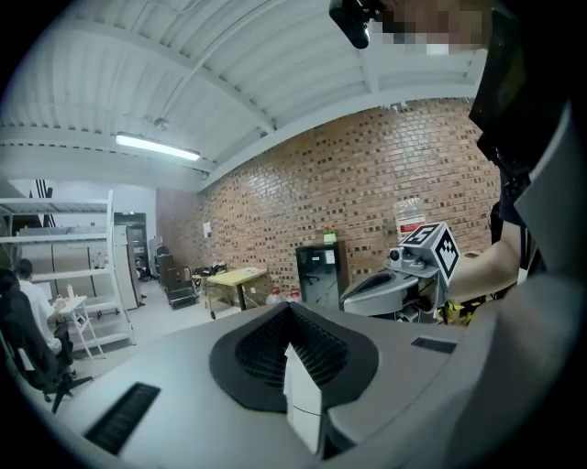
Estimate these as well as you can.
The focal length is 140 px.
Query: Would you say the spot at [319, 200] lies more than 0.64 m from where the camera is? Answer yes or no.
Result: yes
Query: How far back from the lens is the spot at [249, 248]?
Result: approximately 2.07 m
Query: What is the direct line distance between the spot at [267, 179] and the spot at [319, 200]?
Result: approximately 0.84 m
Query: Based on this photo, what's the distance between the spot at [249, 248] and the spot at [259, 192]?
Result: approximately 0.86 m
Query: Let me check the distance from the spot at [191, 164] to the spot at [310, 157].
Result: approximately 2.34 m
